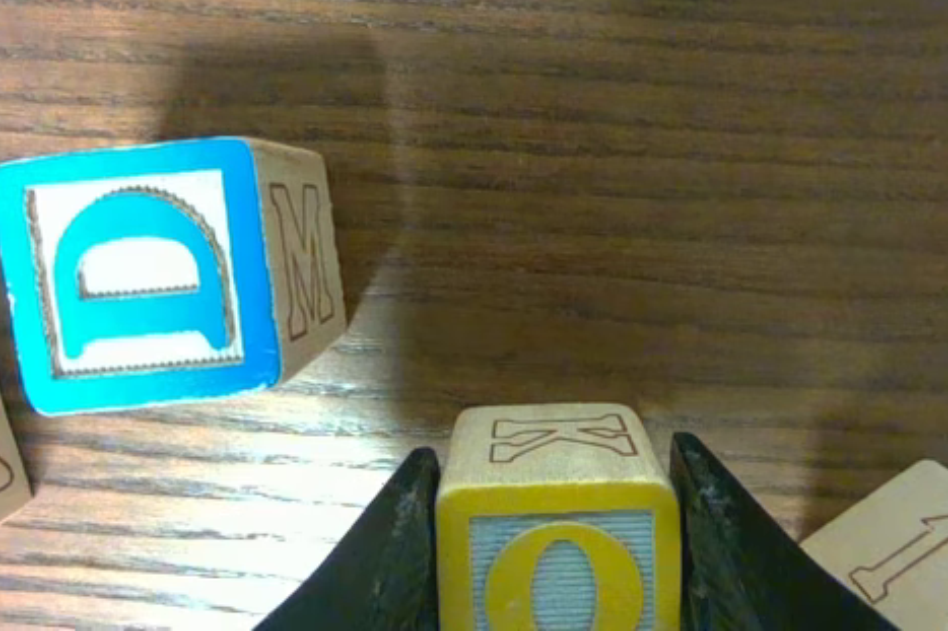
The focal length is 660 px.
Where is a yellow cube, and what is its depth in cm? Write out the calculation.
Pixel: (557, 500)
Endpoints: (437, 517), (679, 517)
Apparent span = 679 - 437 = 242 px
Real span: about 2.8 cm
Depth = focal length * real span / apparent span = 660 * 2.8 / 242 = 7.6 cm
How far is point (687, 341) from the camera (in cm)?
10.9
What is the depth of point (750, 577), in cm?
6.1
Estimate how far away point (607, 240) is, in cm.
10.7
